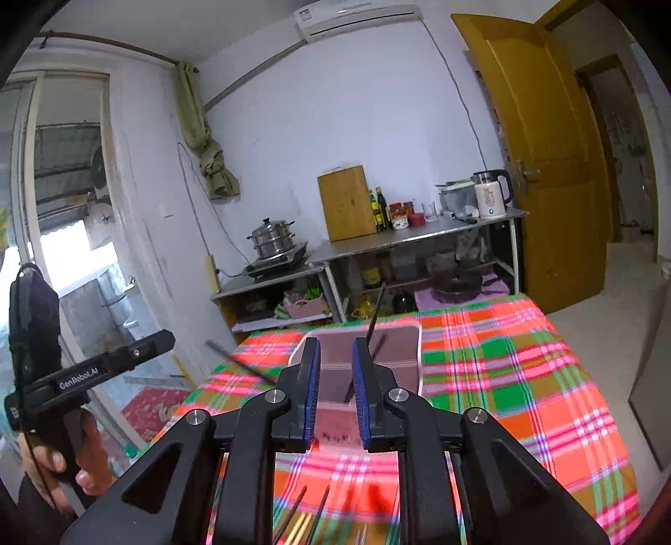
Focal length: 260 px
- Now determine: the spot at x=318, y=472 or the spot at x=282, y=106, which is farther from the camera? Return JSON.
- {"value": "spot at x=282, y=106"}
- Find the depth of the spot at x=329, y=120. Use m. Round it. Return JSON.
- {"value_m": 1.5}
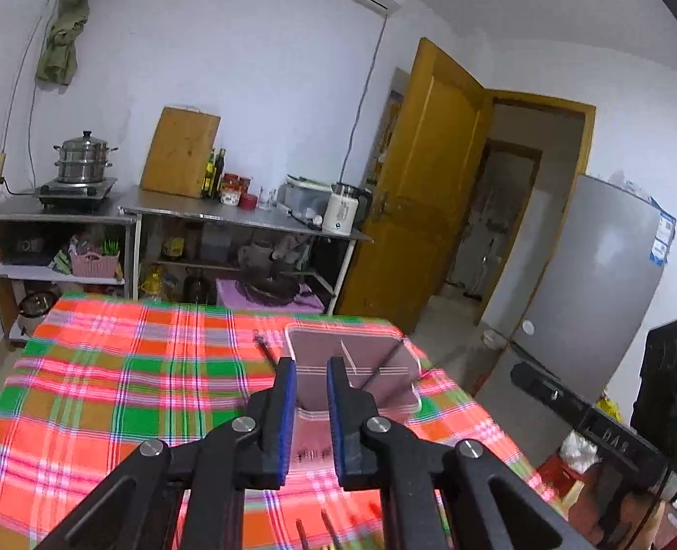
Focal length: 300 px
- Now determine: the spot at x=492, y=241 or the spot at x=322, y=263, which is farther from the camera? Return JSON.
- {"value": "spot at x=492, y=241"}
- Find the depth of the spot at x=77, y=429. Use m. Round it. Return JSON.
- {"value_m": 0.2}
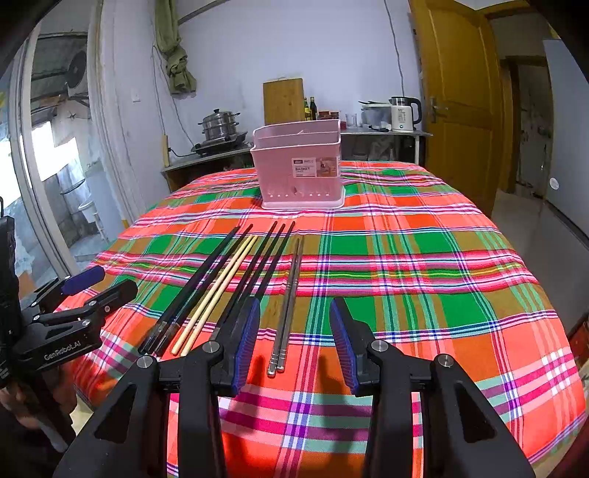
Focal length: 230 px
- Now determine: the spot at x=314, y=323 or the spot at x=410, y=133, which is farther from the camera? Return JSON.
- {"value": "spot at x=410, y=133"}
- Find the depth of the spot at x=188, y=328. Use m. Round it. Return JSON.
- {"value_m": 0.2}
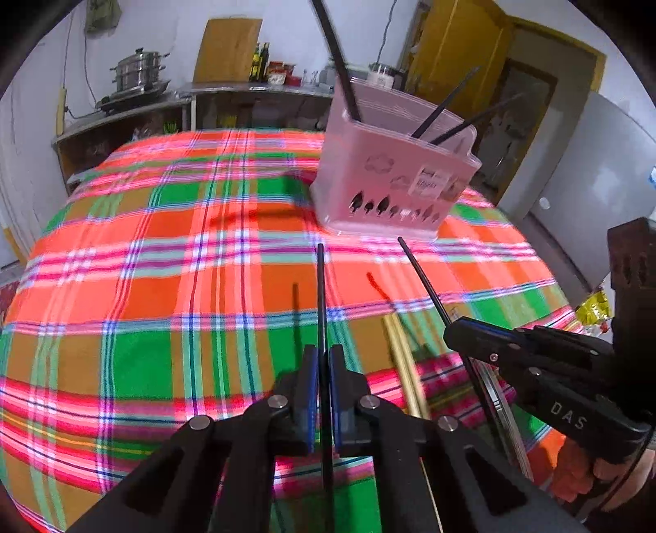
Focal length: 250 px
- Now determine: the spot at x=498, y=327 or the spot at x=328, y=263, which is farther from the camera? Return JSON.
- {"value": "spot at x=328, y=263"}
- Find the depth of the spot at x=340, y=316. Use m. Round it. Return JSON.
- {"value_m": 0.2}
